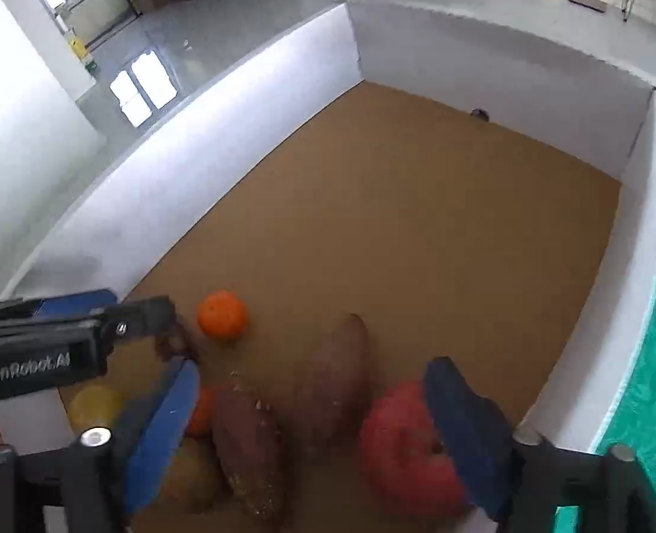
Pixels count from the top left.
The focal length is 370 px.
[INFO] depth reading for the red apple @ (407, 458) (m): 0.14
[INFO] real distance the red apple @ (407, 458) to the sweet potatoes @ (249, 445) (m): 0.09
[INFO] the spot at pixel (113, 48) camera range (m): 3.02
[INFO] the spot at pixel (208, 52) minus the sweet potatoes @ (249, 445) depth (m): 1.79
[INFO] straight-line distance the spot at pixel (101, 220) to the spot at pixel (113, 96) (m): 2.55
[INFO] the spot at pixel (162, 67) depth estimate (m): 2.09
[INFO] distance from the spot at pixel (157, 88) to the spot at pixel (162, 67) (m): 0.36
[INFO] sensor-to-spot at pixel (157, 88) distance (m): 1.89
